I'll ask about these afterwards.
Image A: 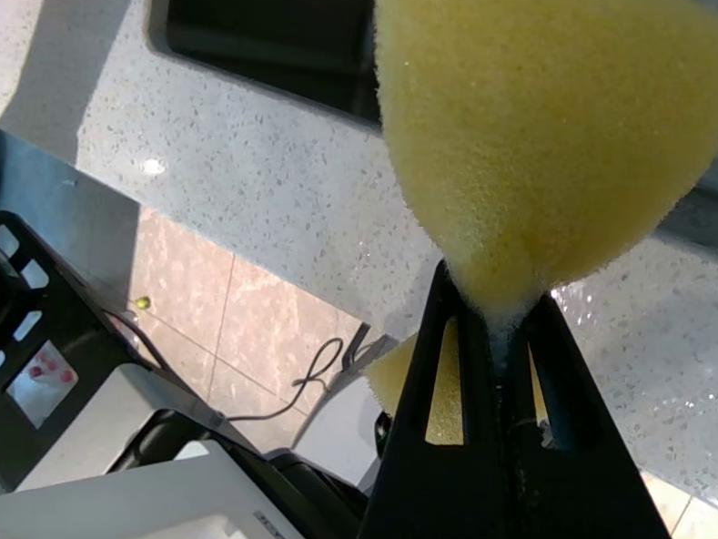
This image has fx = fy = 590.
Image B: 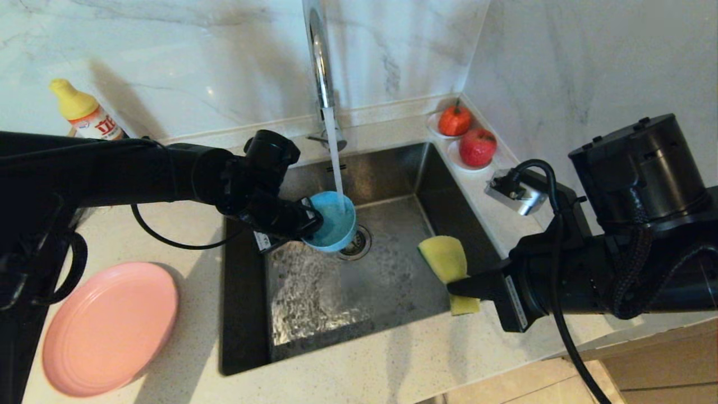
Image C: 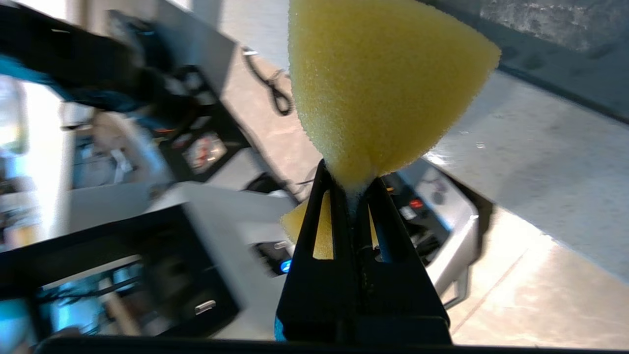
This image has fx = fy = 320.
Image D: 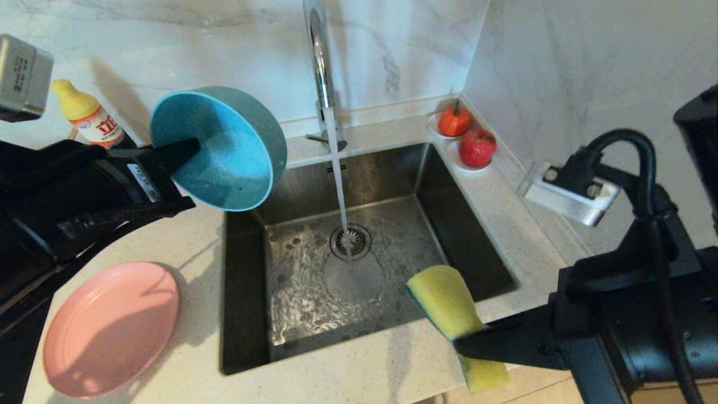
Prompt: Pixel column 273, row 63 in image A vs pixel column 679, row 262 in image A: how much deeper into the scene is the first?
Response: My estimate is 22.9 centimeters.

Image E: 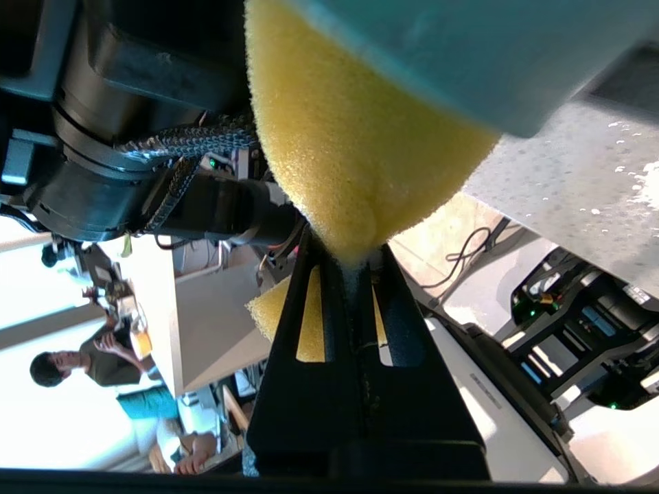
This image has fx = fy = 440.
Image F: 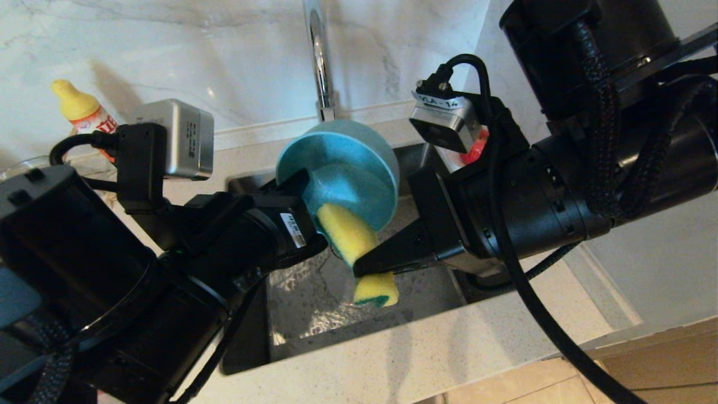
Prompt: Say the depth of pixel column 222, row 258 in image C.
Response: Close to 22.4 centimeters.

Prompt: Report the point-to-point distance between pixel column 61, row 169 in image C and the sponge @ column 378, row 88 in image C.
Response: The distance is about 134.8 centimeters.

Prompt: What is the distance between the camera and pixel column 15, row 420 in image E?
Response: That's 365.4 centimeters.

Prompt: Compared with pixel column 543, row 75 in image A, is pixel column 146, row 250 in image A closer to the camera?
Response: No

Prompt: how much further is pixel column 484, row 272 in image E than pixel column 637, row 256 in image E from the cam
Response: 82.3 centimeters farther.

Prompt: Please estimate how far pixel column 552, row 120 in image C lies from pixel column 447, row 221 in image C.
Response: Around 68.8 centimeters, point to point.

